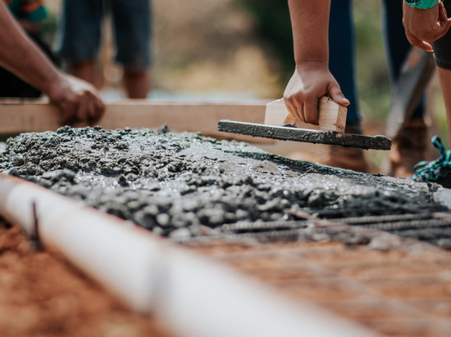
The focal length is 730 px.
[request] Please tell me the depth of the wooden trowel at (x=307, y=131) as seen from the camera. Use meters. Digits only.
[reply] 1.179
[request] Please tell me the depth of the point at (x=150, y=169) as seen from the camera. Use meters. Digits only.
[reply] 1.096
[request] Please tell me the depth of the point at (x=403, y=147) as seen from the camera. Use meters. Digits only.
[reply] 1.693
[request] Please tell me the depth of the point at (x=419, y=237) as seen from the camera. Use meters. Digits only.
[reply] 0.896
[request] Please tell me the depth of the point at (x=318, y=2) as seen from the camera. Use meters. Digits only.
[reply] 1.253
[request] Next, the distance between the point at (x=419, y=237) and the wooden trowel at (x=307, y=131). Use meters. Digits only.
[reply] 0.334
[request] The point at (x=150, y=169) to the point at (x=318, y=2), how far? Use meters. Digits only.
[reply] 0.424
